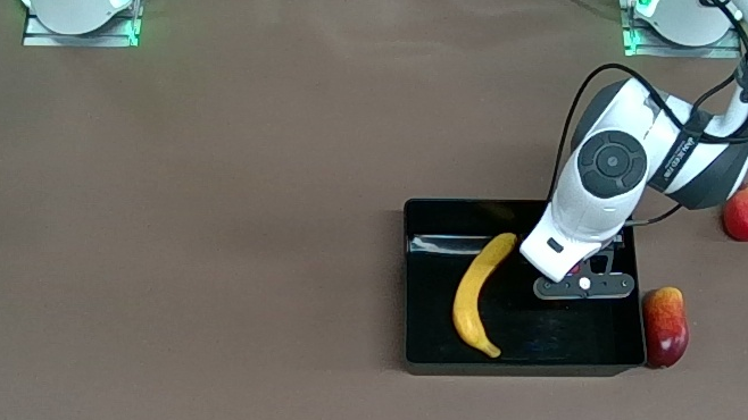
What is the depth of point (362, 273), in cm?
112.7
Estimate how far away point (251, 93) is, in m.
1.231
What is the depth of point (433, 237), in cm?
115.3
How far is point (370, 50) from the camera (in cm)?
124.4
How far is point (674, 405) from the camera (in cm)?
106.2
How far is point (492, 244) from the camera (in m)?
1.103
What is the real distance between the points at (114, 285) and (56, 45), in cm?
45.8
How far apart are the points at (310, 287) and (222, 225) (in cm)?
17.5
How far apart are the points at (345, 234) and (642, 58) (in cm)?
58.6
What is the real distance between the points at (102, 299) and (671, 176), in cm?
80.4
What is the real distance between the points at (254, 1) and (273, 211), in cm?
40.2
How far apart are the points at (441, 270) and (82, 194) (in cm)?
57.7
